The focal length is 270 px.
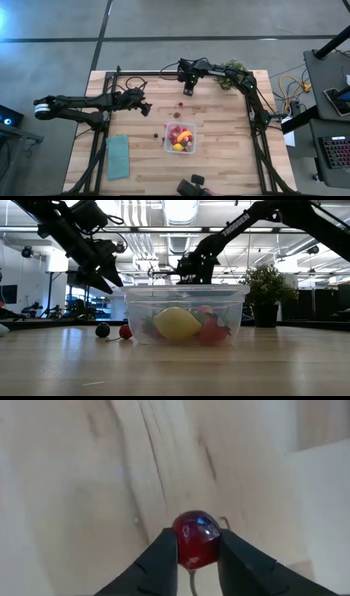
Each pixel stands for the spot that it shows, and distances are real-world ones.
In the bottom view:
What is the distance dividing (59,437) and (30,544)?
55mm

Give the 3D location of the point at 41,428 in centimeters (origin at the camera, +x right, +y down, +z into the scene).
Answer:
(-6.3, -3.3, 12.5)

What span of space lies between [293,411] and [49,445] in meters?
0.116

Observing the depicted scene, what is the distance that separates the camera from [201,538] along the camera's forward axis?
0.332 feet

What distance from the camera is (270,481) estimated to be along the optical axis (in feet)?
0.421

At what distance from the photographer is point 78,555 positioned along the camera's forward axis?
0.133 meters

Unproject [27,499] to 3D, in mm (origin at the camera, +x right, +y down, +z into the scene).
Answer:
(-71, 1, 130)

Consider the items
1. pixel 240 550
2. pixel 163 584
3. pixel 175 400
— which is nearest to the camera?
pixel 163 584

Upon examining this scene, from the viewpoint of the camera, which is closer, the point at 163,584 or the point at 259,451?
the point at 163,584

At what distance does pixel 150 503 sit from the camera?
130 millimetres

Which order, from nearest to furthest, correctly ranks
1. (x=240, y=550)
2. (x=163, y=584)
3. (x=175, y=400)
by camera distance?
(x=163, y=584) < (x=240, y=550) < (x=175, y=400)

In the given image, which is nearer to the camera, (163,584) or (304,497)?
(163,584)

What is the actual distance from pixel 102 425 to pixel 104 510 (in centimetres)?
4.0

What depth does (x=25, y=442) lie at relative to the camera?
0.126 m

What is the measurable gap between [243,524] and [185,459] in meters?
0.043

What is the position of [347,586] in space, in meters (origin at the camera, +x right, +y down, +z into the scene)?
(0.088, 0.046, 0.136)

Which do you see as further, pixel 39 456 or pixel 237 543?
pixel 39 456

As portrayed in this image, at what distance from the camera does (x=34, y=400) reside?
123 mm

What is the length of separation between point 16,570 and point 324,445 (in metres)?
0.163

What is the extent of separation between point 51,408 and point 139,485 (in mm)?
55

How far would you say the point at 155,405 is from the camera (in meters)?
0.124

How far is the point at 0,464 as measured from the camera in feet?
0.417

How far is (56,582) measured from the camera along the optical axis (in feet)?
0.443
